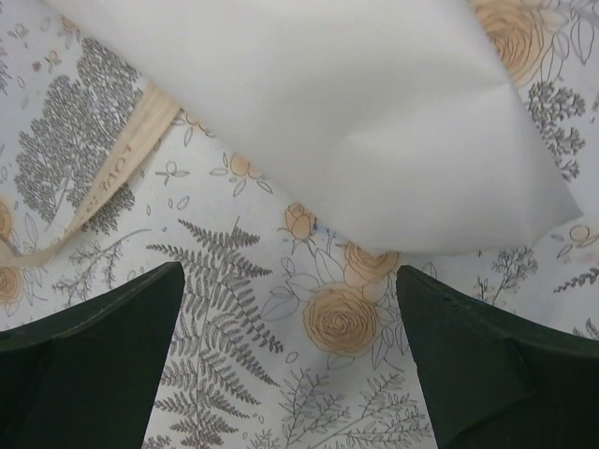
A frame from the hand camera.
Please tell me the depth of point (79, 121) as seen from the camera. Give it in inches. Approx. 8.5 inches.
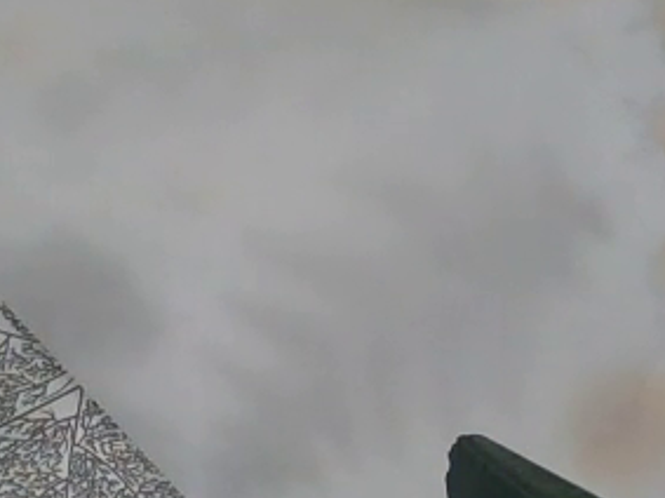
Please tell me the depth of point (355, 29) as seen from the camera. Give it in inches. Approx. 11.2 inches.
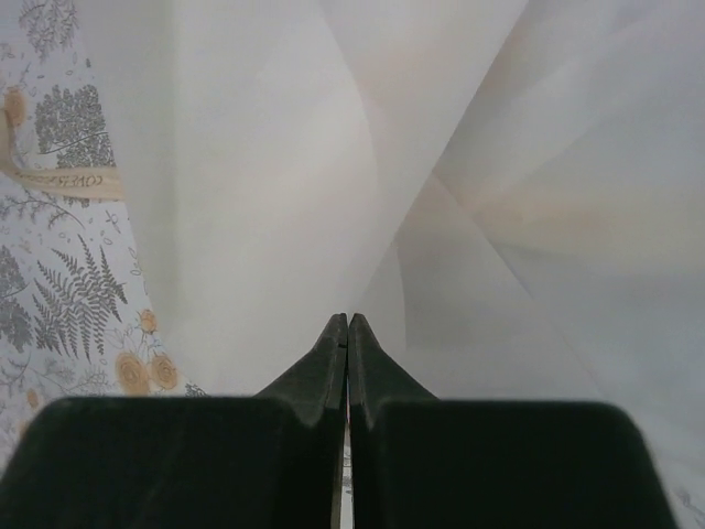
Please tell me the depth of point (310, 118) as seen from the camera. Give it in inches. Approx. 8.8 inches.
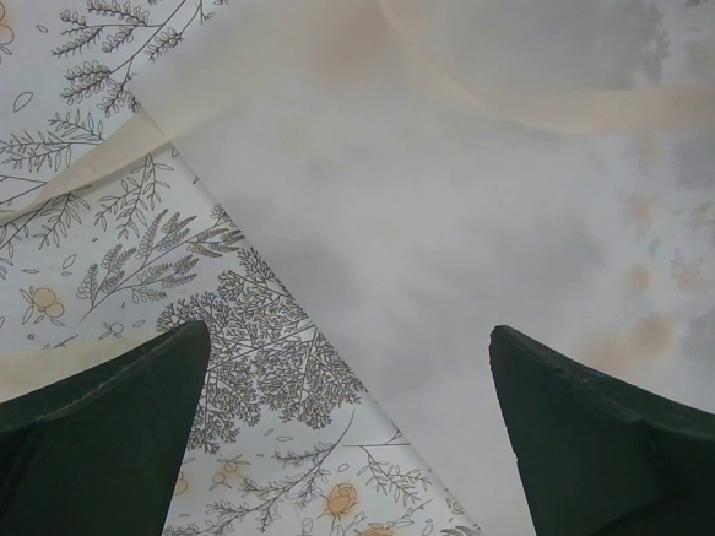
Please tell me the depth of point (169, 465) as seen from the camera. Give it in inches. Approx. 4.7 inches.
